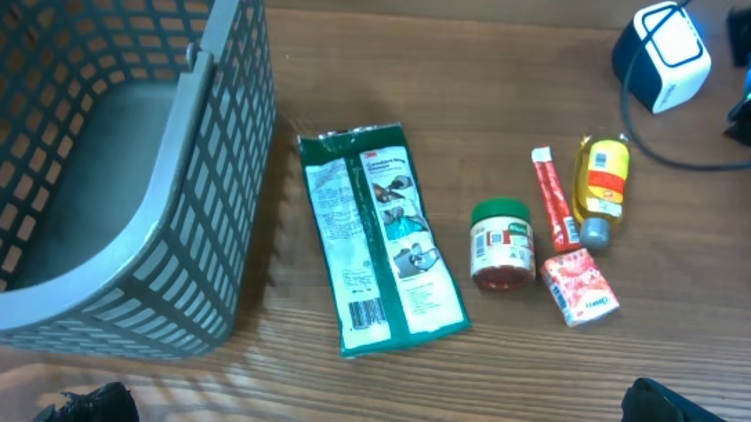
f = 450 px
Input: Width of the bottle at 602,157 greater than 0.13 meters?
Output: nope
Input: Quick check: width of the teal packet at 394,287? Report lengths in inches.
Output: Somewhere near 4.8 inches.
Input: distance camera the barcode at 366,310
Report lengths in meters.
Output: About 0.474 meters from the camera.
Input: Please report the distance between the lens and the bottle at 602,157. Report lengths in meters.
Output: 0.540 meters, roughly.
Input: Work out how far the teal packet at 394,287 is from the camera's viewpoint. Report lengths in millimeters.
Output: The depth is 488 millimeters.
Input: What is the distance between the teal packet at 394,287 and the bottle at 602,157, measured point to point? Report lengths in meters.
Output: Best guess: 0.300 meters.
